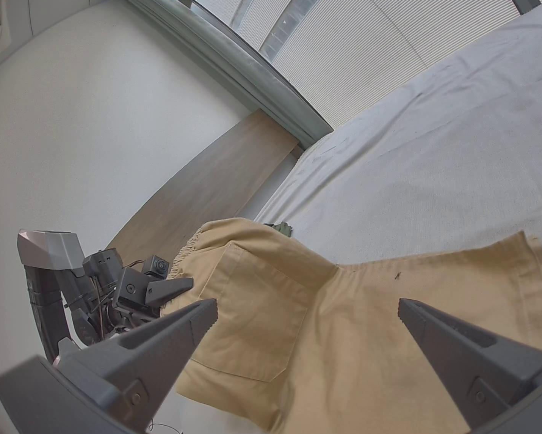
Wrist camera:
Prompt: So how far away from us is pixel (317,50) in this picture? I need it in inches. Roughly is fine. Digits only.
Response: 36

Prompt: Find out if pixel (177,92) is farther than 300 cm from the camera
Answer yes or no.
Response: no

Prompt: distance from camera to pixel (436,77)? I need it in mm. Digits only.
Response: 417

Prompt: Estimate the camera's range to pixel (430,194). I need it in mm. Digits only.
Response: 219

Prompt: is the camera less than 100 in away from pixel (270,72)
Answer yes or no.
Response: yes

